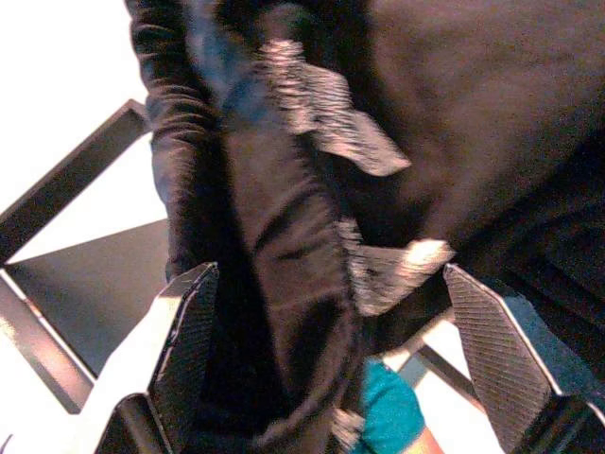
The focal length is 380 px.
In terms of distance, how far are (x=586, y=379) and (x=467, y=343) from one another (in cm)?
3.4

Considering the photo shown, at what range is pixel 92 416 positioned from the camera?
2.53 inches

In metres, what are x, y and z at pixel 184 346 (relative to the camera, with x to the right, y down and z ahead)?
(-0.025, 0.027, 0.081)

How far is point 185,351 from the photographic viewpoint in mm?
82

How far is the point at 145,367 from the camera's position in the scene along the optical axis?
71 mm

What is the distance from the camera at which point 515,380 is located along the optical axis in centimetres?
7.7

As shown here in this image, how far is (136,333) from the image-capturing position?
0.260ft

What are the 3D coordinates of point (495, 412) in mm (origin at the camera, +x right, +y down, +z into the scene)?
(43, 43, 85)

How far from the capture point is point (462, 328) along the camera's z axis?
0.341ft

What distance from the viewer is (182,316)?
0.271 ft

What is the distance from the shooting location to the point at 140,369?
0.231ft

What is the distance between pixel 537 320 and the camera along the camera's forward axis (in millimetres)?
81

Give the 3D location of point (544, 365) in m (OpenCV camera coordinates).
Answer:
(0.046, 0.027, 0.071)
